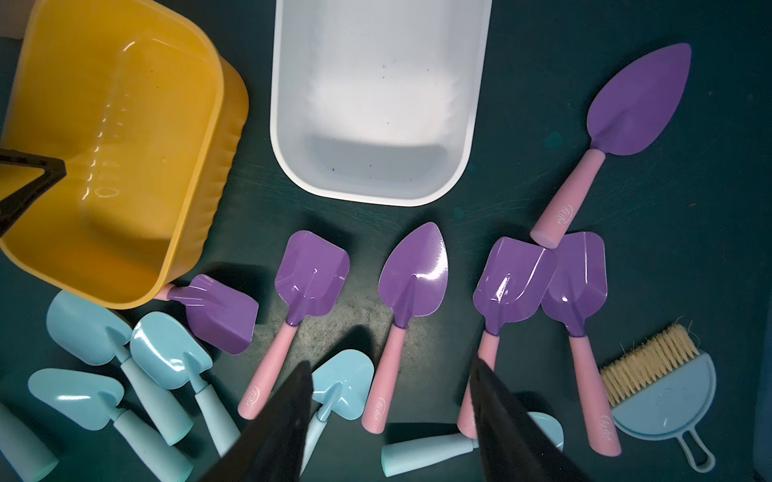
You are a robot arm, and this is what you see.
The lateral move that lines the hand up with the purple plastic shovel near column 633, row 106 is nine inches right.
Along the gripper's pointing direction, the purple plastic shovel near column 633, row 106 lies ahead of the fingertips by nine inches.
In the end effector frame, the vertical misalignment between the approach axis and the purple plastic shovel near column 633, row 106 is three inches up.
